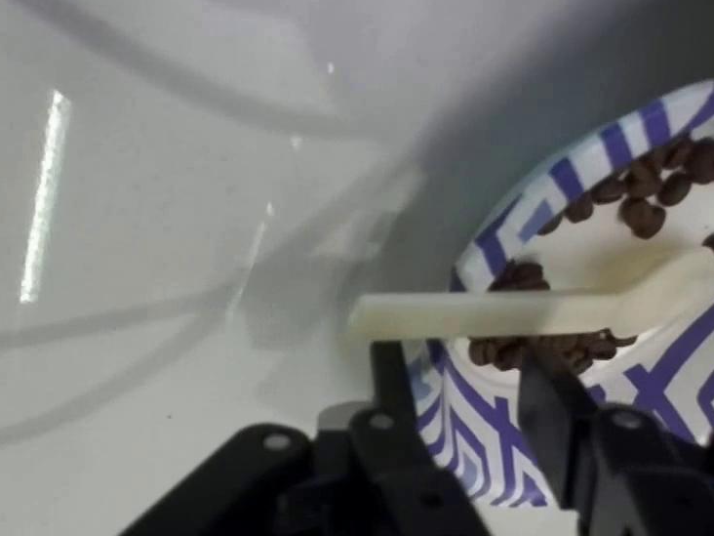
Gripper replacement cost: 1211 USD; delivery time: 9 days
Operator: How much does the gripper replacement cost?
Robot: 1211 USD
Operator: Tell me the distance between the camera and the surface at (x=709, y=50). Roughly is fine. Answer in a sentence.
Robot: The camera sees the surface at (x=709, y=50) at a depth of 0.18 meters.
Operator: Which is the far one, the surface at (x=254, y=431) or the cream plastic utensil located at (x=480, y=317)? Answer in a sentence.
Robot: Comparing the surface at (x=254, y=431) with the cream plastic utensil located at (x=480, y=317), the object at greater depth is the cream plastic utensil located at (x=480, y=317).
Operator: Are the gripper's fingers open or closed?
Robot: Open
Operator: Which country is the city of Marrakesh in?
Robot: Marrakesh is in Morocco.
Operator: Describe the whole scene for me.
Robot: A black gripper reaches in from the bottom of the view, next to a cream-coloured utensil resting in a white bowl with a blue-purple pattern. The bowl holds small brown pieces that look like coffee beans. It sits on a pale, shiny surface crossed by soft shadows.
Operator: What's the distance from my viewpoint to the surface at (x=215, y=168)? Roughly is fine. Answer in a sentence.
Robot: The surface at (x=215, y=168) sits 0.15 meters from the camera.
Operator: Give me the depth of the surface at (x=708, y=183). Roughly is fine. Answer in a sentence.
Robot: The depth of the surface at (x=708, y=183) is 0.19 meters.
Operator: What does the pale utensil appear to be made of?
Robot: Plastic, by the look of it
